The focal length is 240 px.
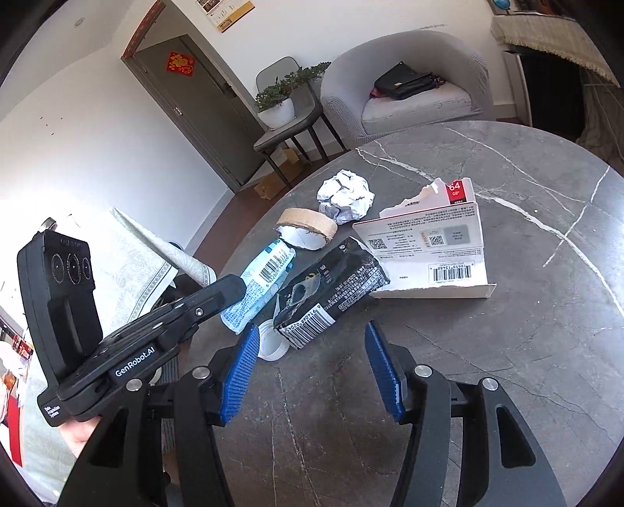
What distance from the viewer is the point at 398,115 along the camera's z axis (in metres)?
0.756

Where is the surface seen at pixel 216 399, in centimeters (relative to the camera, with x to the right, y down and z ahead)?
(-3.2, 4.6, 6.7)

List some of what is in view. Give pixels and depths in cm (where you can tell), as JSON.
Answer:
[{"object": "small white scrap", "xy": [269, 345], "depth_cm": 15.9}, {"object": "black packet", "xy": [332, 289], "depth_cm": 13.0}, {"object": "cardboard tape ring", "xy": [308, 228]}, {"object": "torn white card box", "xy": [429, 250], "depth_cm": 13.2}, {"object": "blue-and-white wrapper", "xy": [257, 281], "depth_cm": 16.3}, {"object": "crumpled white paper ball", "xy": [345, 195], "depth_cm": 19.0}]

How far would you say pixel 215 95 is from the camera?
1.981 m

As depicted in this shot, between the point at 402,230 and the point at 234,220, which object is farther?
the point at 234,220

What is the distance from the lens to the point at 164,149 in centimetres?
168.3

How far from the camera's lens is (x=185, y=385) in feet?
0.218

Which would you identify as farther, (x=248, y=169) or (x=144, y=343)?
(x=248, y=169)

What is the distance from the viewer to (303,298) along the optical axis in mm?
141

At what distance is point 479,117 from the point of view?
62.6 centimetres

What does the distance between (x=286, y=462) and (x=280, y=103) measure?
142.2 cm

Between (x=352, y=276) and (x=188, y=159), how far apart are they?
2338mm

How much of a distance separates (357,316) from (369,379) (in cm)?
4.3

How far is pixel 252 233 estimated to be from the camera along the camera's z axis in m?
0.302

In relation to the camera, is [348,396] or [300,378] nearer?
[348,396]

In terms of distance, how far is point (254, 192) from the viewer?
203.2cm

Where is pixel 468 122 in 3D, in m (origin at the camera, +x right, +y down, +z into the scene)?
(0.202, -0.181, 0.219)

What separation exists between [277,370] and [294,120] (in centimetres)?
135.1
